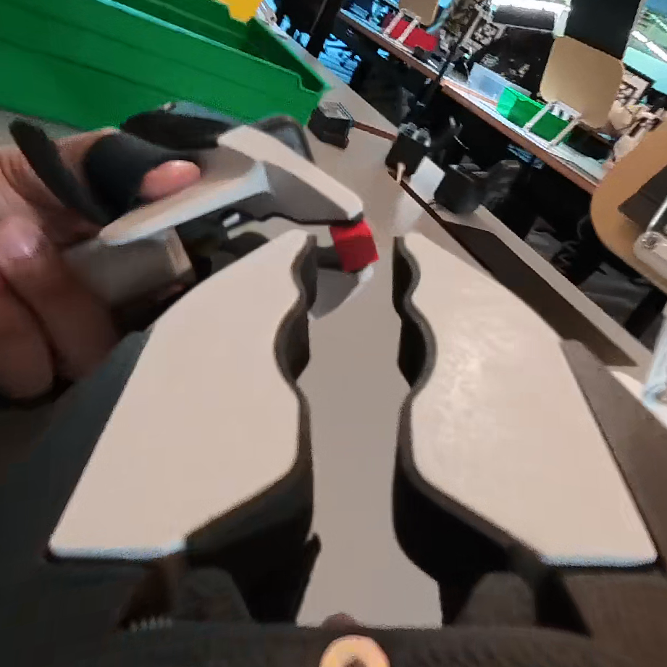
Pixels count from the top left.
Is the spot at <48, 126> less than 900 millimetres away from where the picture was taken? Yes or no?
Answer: yes
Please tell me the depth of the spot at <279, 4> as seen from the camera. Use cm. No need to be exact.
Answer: It's roughly 418 centimetres from the lens.
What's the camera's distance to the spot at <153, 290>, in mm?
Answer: Approximately 204 millimetres.
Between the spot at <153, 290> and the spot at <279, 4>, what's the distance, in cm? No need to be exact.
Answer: It's about 471 centimetres.
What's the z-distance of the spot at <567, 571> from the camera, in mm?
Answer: Depth: 66 millimetres.
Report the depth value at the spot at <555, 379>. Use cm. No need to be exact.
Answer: Roughly 9 centimetres.
